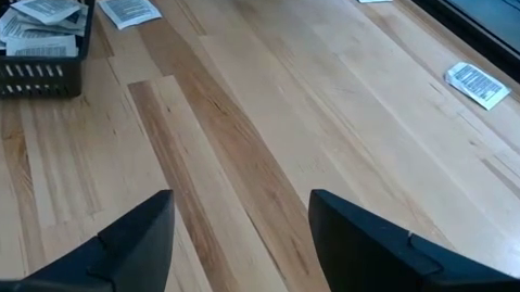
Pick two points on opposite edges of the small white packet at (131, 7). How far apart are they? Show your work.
Actual size ≈ 5.0 cm
Endpoints: (107, 15), (150, 2)
Size in pixels = √((150 − 107)² + (15 − 2)²) = 45 px
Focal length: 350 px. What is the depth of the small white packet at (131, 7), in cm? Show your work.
Distance from the camera = focal length × actual size / size in pixels = 350 × 5.0 / 45 = 38.9 cm
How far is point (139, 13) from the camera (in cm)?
37.9
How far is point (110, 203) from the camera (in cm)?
24.2
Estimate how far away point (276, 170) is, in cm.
27.7
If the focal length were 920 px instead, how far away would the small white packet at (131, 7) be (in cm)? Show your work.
Distance from the camera = focal length × actual size / size in pixels = 920 × 5.0 / 45 = 102.2 cm
